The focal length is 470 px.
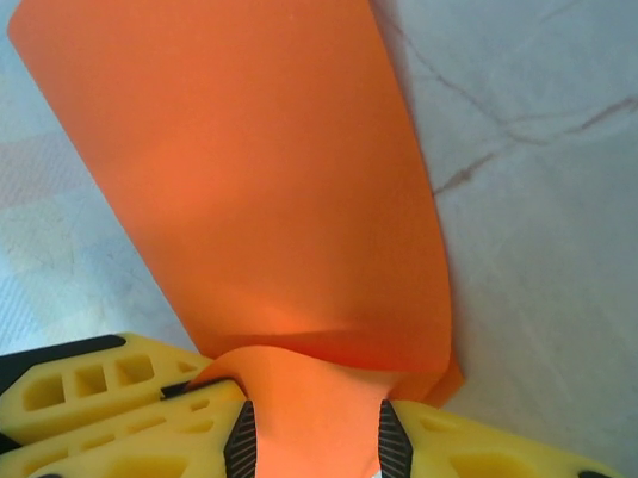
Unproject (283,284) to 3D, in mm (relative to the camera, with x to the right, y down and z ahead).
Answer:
(-8, 11, 110)

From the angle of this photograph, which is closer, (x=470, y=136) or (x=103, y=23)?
(x=470, y=136)

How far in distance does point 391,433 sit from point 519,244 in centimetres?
3.8

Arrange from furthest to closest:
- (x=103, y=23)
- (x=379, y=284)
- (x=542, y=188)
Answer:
(x=103, y=23) > (x=379, y=284) > (x=542, y=188)

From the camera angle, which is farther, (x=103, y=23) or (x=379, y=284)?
(x=103, y=23)

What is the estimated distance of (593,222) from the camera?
0.06m

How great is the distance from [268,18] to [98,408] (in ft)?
0.34

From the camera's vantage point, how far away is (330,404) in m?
0.11

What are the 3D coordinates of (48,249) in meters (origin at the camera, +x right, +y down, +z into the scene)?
(-0.139, 0.006, 0.236)

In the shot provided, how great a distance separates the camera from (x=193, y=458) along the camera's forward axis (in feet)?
0.22

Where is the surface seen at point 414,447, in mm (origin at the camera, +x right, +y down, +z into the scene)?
(14, 31, 69)

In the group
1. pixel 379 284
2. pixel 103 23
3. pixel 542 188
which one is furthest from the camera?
pixel 103 23

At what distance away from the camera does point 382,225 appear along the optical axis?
8.5cm

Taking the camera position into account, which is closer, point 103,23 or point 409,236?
point 409,236

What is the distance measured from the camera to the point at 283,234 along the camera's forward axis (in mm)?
103

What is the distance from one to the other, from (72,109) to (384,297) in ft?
0.40

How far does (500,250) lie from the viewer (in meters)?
0.07

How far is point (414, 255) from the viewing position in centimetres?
8.3

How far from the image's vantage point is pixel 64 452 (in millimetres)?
110

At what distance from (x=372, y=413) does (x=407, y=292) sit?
0.110 ft

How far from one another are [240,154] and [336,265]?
3.2 centimetres

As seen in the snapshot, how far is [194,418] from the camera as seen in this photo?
0.261 ft
